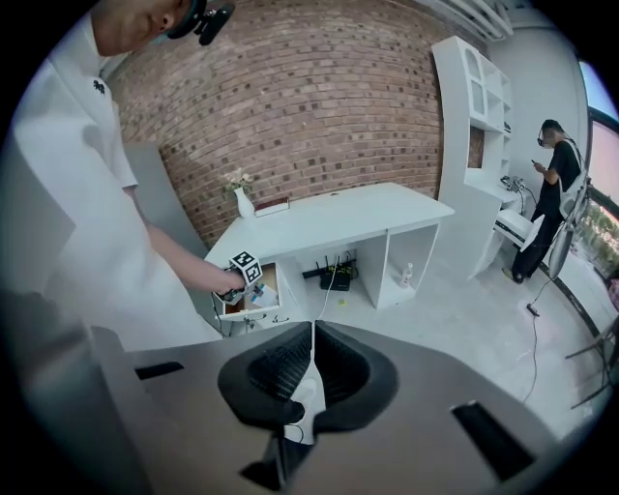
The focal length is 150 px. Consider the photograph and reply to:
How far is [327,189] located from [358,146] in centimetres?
41.8

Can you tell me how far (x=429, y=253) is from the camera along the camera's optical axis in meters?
0.763

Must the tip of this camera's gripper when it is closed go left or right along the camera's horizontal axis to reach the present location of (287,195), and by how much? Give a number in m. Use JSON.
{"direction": "left", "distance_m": 0.142}

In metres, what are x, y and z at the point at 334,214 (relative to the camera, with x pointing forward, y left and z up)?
(0.791, -0.150, 0.178)

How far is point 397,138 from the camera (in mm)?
930

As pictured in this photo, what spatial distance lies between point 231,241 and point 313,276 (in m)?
0.935

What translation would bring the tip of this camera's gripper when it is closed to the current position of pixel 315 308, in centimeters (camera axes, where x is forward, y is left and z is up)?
(109.7, -8.3, -48.8)

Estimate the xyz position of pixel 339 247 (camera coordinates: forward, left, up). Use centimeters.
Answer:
(128.4, -29.4, -1.5)

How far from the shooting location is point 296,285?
984mm

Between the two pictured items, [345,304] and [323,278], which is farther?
[323,278]

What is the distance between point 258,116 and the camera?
762mm

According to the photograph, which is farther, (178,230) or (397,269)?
(397,269)

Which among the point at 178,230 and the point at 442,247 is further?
the point at 442,247

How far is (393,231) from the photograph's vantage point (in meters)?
0.614

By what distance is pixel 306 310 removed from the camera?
108.4 centimetres

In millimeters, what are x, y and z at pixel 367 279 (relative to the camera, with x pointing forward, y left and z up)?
(1166, -507, -284)

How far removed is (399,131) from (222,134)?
1.363 metres

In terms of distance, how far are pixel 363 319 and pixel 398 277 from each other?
494mm

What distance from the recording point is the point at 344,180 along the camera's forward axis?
1082mm

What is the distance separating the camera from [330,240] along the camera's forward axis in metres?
0.606

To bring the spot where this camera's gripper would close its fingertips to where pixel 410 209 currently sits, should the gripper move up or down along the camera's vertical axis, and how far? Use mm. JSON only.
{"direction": "up", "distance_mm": 253}

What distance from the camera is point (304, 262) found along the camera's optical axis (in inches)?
53.90

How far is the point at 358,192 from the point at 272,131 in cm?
74.2

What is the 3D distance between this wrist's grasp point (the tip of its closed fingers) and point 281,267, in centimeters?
63.8

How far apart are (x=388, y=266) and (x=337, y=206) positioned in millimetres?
859
